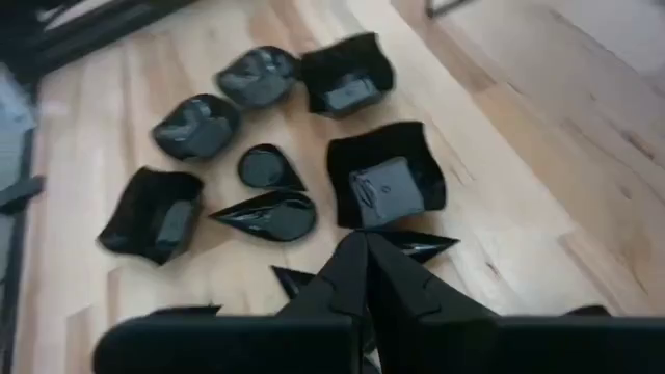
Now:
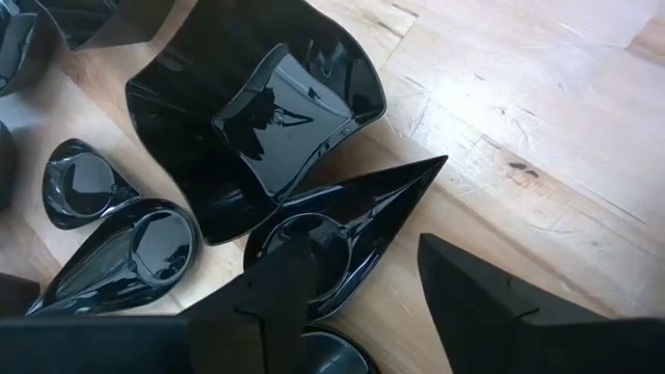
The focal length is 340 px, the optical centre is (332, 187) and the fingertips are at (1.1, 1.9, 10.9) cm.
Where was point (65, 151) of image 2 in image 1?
[265, 148]
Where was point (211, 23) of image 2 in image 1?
[380, 136]
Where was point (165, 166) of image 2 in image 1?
[333, 183]
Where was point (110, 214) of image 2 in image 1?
[274, 189]
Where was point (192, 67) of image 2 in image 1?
[361, 147]
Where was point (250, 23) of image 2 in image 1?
[397, 144]
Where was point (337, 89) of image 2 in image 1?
[422, 191]
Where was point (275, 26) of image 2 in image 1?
[407, 150]
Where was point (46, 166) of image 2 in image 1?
[249, 149]
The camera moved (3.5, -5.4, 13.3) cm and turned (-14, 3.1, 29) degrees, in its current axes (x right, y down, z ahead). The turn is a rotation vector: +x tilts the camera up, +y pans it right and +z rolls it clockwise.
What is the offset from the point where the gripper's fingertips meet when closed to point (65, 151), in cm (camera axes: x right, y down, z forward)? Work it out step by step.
Match in image 1: (265, 148)
Lens distortion: small
With the camera's turn undone = (265, 148) rotated by (14, -3.1, -29) degrees = (210, 108)
Parallax in x = 210 - 65 = 145 px
Pixels from centre = 210 - 332 = -122 px
Depth = (focal length * move right - pixels from centre * move ahead) / parallax = (340 * 3.5 - (-122) * 13.3) / 145 = (1190 - (-1622.6)) / 145 = 2812.6 / 145 = 19.4 cm
Right of the camera ~ -15.4 cm
Down from the camera ~ -2.1 cm
Offset = (right, down, depth) - fingertips = (-15.4, -2.1, 19.4) - (1.1, 1.9, 10.9) = (-16.5, -4.0, 8.5) cm
Between the fingers? no
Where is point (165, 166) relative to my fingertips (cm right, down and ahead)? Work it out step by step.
Match in image 1: (333, 183)
Lens distortion: small
With the camera's turn undone = (333, 183) rotated by (14, -3.1, -29) degrees = (292, 106)
Parallax in x = 292 - 165 = 127 px
Pixels from centre = 292 - 332 = -40 px
Depth = (focal length * move right - pixels from centre * move ahead) / parallax = (340 * 3.5 - (-40) * 13.3) / 127 = (1190 - (-532)) / 127 = 1722 / 127 = 13.6 cm
Right of the camera = (x - centre x) * depth / focal length = (165 - 332) * 13.6 / 340 = -6.7 cm
Down from the camera = (y - centre y) * depth / focal length = (166 - 187) * 13.6 / 340 = -0.8 cm
Offset = (right, down, depth) - fingertips = (-6.7, -0.8, 13.6) - (1.1, 1.9, 10.9) = (-7.8, -2.7, 2.7) cm
Between the fingers? no
